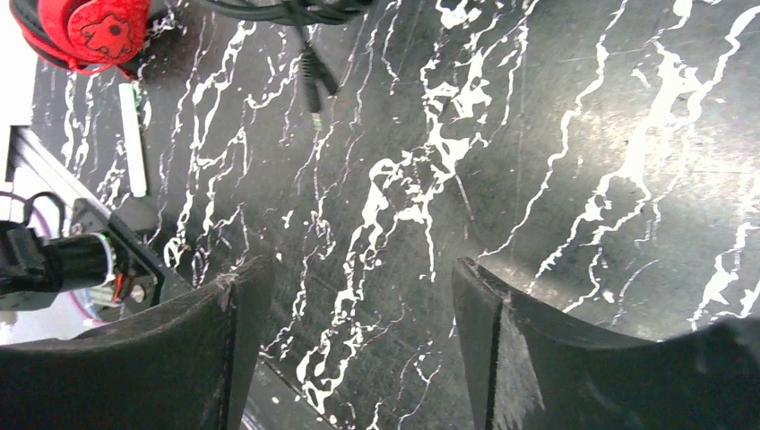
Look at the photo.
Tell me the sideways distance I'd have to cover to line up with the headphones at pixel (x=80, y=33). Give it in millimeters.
260 mm left, roughly.
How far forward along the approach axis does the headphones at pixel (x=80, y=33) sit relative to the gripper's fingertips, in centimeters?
That'd be 27.3 cm.
